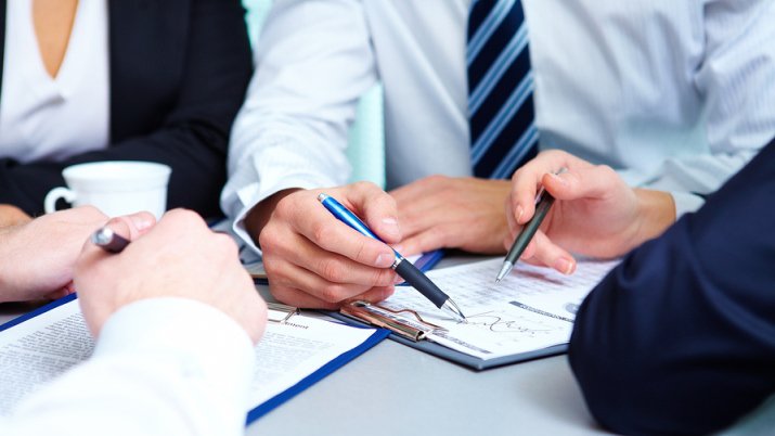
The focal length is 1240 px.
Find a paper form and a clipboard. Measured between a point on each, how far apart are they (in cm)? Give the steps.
Paper form: at (504, 306), depth ≈ 102.3 cm
Clipboard: at (421, 329), depth ≈ 96.9 cm
Offset in the image plane ≈ 7.2 cm
Depth offset = 102.3 − 96.9 = 5.4 cm
Total distance = √(offset in the image plane² + depth offset²) = √(7.2² + 5.4²) = 9.0 cm
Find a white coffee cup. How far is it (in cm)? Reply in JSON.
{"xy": [114, 188], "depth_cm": 114.7}
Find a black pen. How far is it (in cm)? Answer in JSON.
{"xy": [398, 263], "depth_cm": 100.7}
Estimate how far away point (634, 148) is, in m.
1.44
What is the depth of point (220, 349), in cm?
78.9
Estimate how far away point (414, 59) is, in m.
1.50
